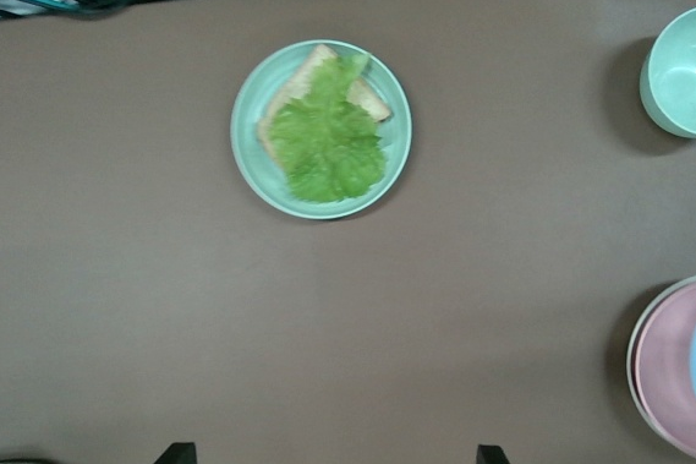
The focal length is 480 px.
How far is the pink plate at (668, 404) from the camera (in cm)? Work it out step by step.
Real size ≈ 19.1 cm
Opposite edges: (681, 282), (694, 456)
Apparent size = √((694 - 681)² + (456 - 282)²) = 174 px
Distance = focal length · real size / apparent size = 480 · 19.1 / 174 = 52.7 cm
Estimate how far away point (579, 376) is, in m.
0.553
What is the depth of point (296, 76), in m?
0.530
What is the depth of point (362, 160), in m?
0.532
